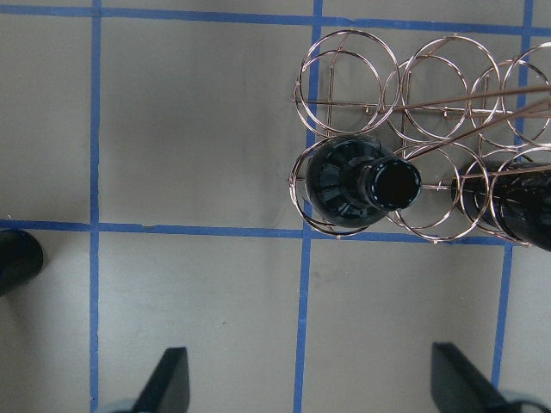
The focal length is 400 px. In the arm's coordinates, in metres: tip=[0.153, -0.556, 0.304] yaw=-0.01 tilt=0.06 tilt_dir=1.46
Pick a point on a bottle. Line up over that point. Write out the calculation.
Bottle: at (358, 182)
Going straight down, the gripper lands at: (287, 248)
Gap right in the image ≈ 0.036 m
Gap up in the image ≈ 0.069 m
Image right, in the arm's axes = (cos(yaw), sin(yaw)) = (cos(-0.01), sin(-0.01)) = (1.000, -0.010)
Image up, in the arm's axes = (-sin(yaw), cos(yaw)) = (0.010, 1.000)
Move = gap right · image right + gap up · image up = 0.036 · (1.000, -0.010) + 0.069 · (0.010, 1.000) = (0.037, 0.069) m
New position = tip + move = (0.153, -0.556) + (0.037, 0.069) = (0.190, -0.487) m
Distance to move = √(0.037² + 0.069²) = 0.078 m
Already lined up (within 0.02 m)? 0.078 ≥ 0.02, so no
